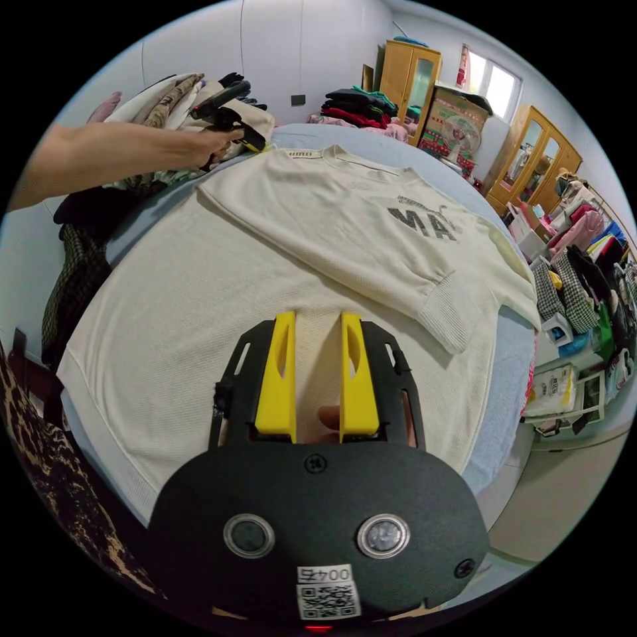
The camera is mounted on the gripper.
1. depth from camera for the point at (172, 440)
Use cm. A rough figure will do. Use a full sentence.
The estimated depth of the point at (172, 440) from the camera is 13 cm.
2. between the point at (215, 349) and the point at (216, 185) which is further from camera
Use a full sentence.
Of the pair the point at (215, 349) and the point at (216, 185), the one farther out is the point at (216, 185).
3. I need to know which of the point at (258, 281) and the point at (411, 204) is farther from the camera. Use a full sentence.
Of the point at (258, 281) and the point at (411, 204), the more remote from the camera is the point at (411, 204).
